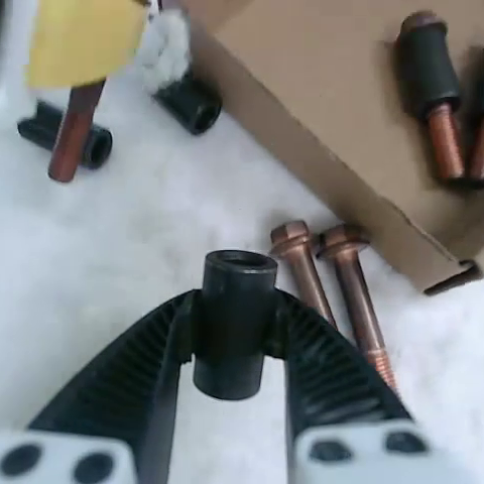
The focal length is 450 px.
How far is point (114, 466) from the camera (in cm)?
7.2
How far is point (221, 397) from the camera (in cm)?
12.5
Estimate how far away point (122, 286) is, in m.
0.18
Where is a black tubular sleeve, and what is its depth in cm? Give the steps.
Location: (231, 338)
Edges: (228, 399), (245, 251)
Size in the image = √((245 - 228)² + (399 - 251)²) = 149 px
Real size ≈ 4.1 cm
Depth = focal length × real size / size in the image = 450 × 4.1 / 149 = 12.4 cm
